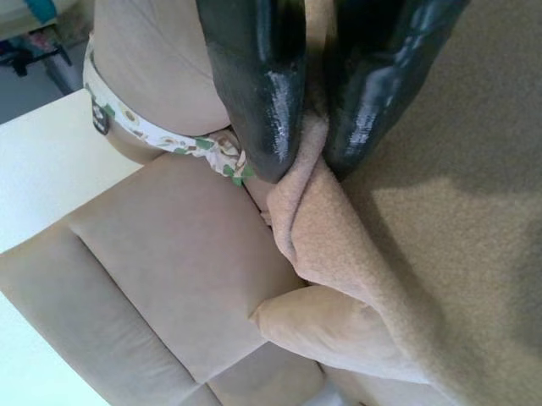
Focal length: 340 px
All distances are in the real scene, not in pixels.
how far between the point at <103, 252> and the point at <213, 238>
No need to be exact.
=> ~27 cm.
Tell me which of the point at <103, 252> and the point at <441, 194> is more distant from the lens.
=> The point at <103, 252>.
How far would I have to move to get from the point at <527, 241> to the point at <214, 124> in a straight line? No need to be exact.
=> ~56 cm.
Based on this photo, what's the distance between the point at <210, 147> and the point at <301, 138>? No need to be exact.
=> ~67 cm.
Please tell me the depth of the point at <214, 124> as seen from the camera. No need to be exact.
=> ~60 cm.
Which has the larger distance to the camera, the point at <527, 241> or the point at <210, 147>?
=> The point at <210, 147>.
